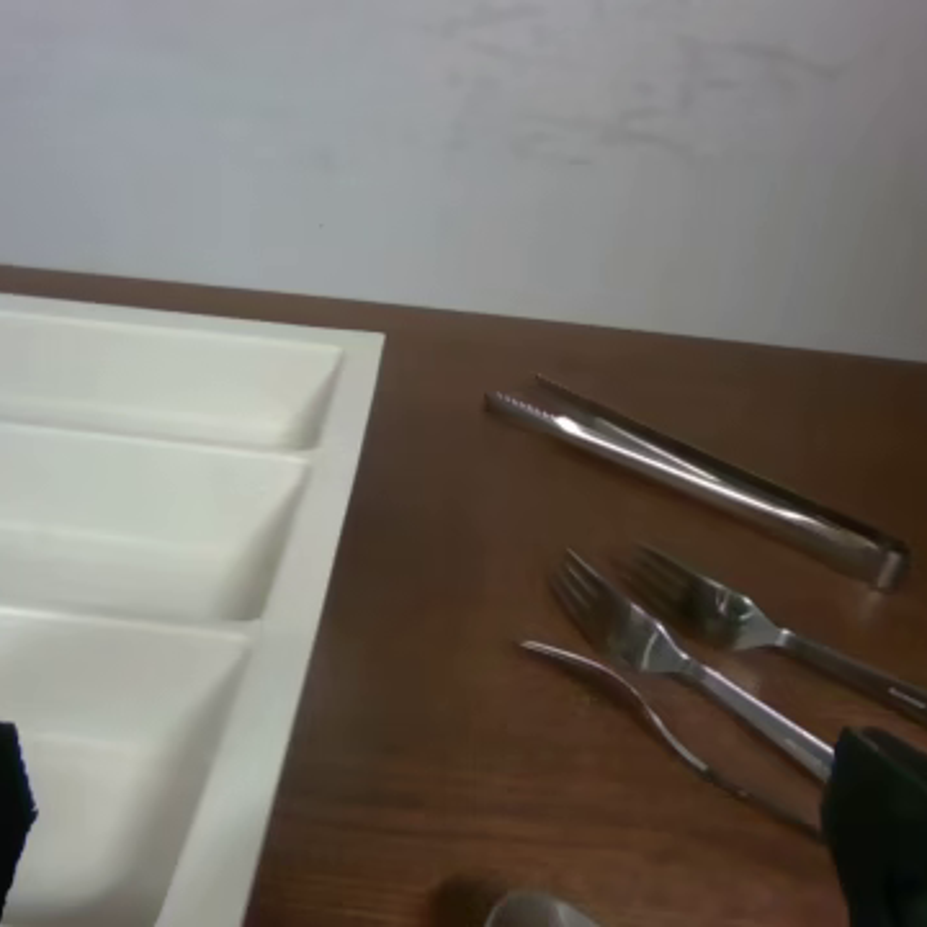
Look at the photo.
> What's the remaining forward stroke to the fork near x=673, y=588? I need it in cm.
23.4 cm
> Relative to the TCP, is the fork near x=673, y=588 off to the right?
yes
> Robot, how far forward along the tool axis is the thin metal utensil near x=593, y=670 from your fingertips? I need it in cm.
18.8 cm
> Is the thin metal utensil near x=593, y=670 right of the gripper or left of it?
right
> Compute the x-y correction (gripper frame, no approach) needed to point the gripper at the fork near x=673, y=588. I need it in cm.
right 10.9 cm, down 12.9 cm
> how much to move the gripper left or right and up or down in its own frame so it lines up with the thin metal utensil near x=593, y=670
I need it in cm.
right 6.7 cm, down 13.6 cm
